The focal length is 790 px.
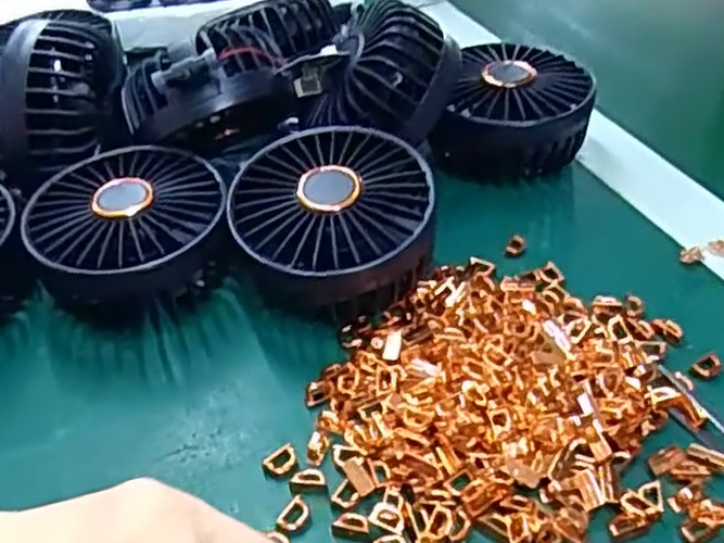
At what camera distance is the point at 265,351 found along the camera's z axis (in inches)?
13.00

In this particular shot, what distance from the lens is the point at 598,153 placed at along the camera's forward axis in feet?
1.397

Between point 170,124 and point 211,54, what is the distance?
0.141 feet

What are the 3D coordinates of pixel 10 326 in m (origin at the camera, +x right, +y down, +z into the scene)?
(-0.153, 0.024, 0.341)

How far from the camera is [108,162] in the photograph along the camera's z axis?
0.370m

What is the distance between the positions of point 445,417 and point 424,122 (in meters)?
0.154

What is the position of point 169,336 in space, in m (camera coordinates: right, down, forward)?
(-0.082, 0.028, 0.335)

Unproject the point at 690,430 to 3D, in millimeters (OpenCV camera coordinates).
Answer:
(120, 58, 289)

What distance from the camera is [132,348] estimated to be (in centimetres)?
33.2

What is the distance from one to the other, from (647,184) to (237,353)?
229 millimetres

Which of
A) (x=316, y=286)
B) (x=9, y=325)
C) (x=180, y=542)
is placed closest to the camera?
(x=180, y=542)

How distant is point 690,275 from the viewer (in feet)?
1.177

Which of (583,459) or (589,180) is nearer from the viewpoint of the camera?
(583,459)

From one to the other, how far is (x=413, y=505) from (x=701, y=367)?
13.3cm

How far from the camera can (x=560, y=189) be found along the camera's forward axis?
41.2cm

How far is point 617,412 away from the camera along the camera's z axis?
28.9 centimetres

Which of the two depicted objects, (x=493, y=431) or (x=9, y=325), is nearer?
(x=493, y=431)

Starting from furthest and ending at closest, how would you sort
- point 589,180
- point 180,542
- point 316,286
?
point 589,180
point 316,286
point 180,542

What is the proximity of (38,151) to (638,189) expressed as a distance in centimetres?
29.7

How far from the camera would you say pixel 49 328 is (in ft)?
1.120

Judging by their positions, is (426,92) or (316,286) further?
(426,92)

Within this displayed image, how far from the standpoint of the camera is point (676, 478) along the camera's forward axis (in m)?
0.271

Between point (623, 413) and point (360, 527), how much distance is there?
106 millimetres
